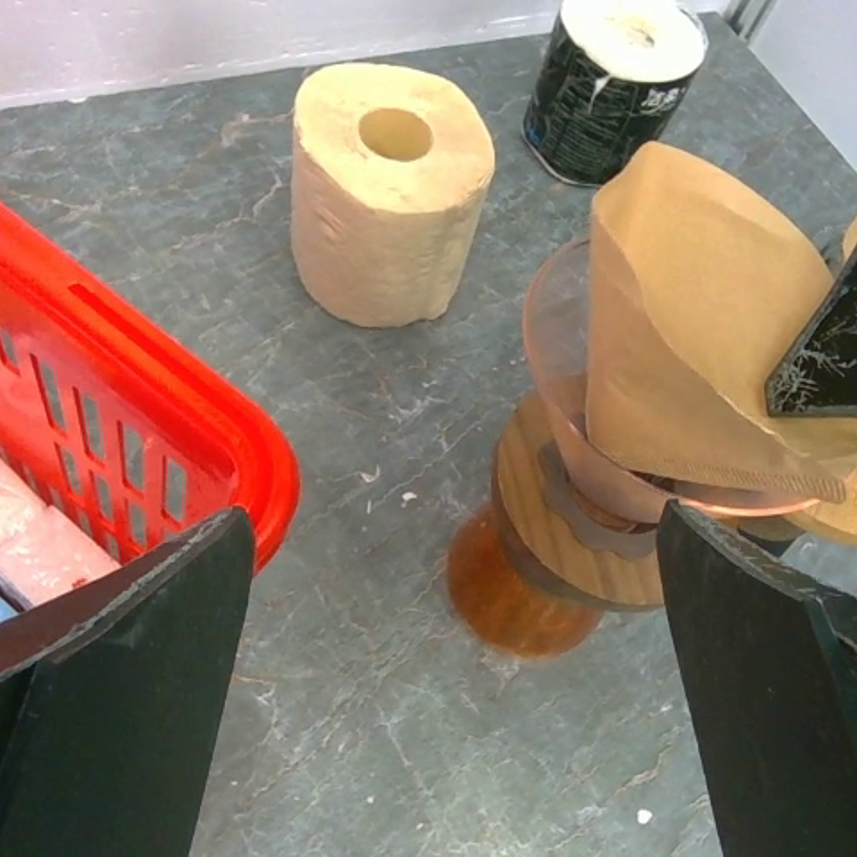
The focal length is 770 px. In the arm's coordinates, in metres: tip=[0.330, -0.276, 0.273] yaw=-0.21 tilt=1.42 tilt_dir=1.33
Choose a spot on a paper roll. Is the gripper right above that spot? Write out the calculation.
Paper roll: pixel (393, 159)
Going straight down, the gripper lands at: (353, 743)
Gap right in the image ~ -0.007 m, ignoring height (the point only appears right of the landing spot because of the viewpoint)
Gap up in the image ~ 0.273 m
Image right, in the arm's axes = (cos(yaw), sin(yaw)) = (cos(-0.21), sin(-0.21)) = (0.978, -0.208)
Image up, in the arm's axes = (-sin(yaw), cos(yaw)) = (0.208, 0.978)
Move = gap right * image right + gap up * image up = -0.007 * (0.978, -0.208) + 0.273 * (0.208, 0.978) = (0.050, 0.268) m
Target = tip + move = (0.330, -0.276) + (0.050, 0.268) = (0.380, -0.008) m
Distance to move = sqrt(0.050**2 + 0.268**2) = 0.273 m
Lined up (within 0.02 m)? 0.273 >= 0.02, so no
